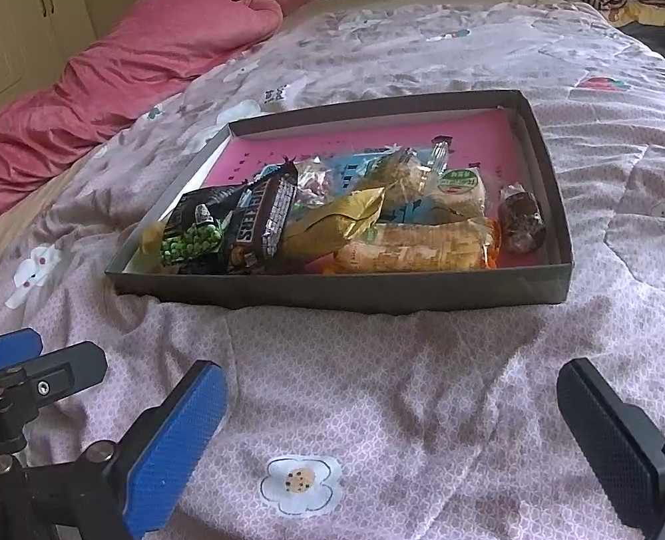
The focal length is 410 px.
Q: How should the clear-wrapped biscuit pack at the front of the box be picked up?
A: Gently, without crushing it.
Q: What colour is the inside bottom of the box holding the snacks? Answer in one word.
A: Pink
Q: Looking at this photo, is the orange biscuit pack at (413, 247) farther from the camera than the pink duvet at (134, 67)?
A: No
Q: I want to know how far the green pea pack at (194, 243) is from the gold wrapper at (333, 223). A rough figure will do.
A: 4 in
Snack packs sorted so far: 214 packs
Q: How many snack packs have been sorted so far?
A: So far, 214 packs have been sorted.
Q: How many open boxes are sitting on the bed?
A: There is one open box on the bed.
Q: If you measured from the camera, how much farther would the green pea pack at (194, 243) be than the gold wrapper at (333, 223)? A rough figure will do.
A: 2 in
